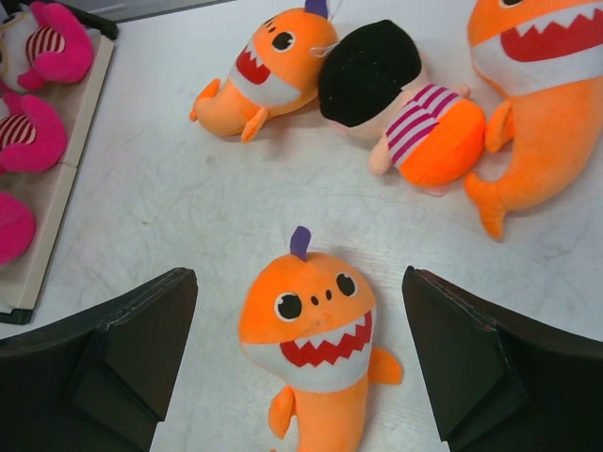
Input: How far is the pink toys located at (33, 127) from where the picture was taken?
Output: About 21 inches.
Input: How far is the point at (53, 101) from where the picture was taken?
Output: About 24 inches.
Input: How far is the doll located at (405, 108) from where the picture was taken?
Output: About 13 inches.
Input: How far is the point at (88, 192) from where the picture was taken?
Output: About 23 inches.
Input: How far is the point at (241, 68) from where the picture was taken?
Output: About 16 inches.
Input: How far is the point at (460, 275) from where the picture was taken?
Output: About 14 inches.
